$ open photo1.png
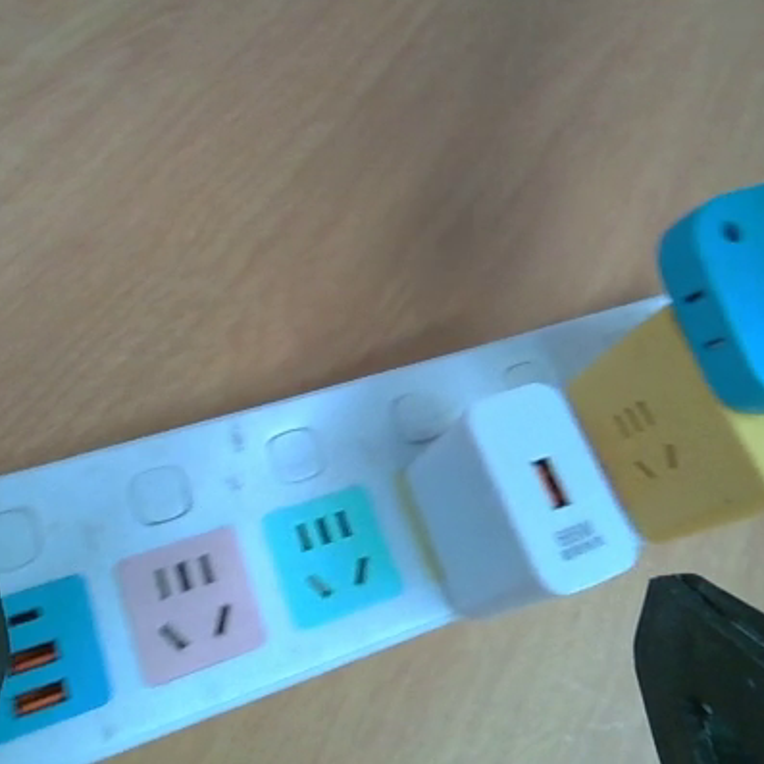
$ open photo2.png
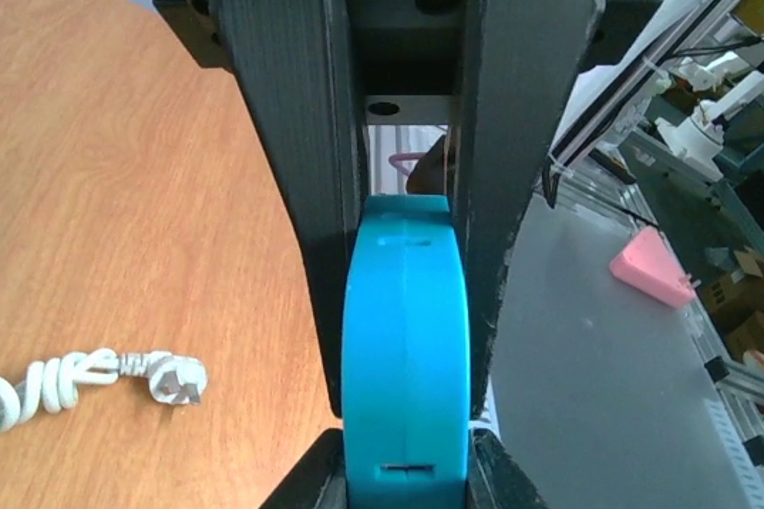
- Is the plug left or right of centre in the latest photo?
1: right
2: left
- 2: left
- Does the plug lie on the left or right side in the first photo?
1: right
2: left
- 1: right
